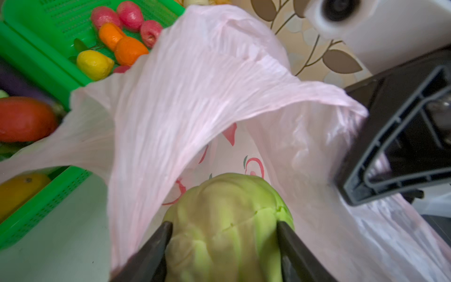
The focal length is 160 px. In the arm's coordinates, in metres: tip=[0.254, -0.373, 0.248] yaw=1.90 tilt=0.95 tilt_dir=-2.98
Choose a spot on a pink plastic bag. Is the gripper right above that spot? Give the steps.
Pink plastic bag: pixel (195, 85)
Going straight down, the gripper lands at: (223, 231)
Error right in the image ≈ -0.025 m
Error up in the image ≈ 0.060 m
Image right, in the arm's axes = (cos(yaw), sin(yaw)) = (cos(1.90), sin(1.90)) = (-0.323, 0.946)
Image up, in the arm's axes = (-sin(yaw), cos(yaw)) = (-0.946, -0.323)
Move = error right · image right + error up · image up = -0.025 · (-0.323, 0.946) + 0.060 · (-0.946, -0.323) = (-0.049, -0.043) m
Target = tip + move = (0.254, -0.373) + (-0.049, -0.043) = (0.205, -0.416) m
Length of the move = √((-0.049)² + (-0.043)²) = 0.065 m
Lined up (within 0.02 m)? 0.065 ≥ 0.02, so no
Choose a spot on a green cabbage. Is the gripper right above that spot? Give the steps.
Green cabbage: pixel (227, 195)
Going straight down, the gripper lands at: (223, 231)
Error right in the image ≈ -0.004 m
Error up in the image ≈ 0.016 m
Image right, in the arm's axes = (cos(yaw), sin(yaw)) = (cos(1.90), sin(1.90)) = (-0.323, 0.946)
Image up, in the arm's axes = (-sin(yaw), cos(yaw)) = (-0.946, -0.323)
Move = error right · image right + error up · image up = -0.004 · (-0.323, 0.946) + 0.016 · (-0.946, -0.323) = (-0.014, -0.009) m
Target = tip + move = (0.254, -0.373) + (-0.014, -0.009) = (0.240, -0.382) m
Length of the move = √((-0.014)² + (-0.009)²) = 0.017 m
Lined up (within 0.02 m)? 0.017 < 0.02, so yes
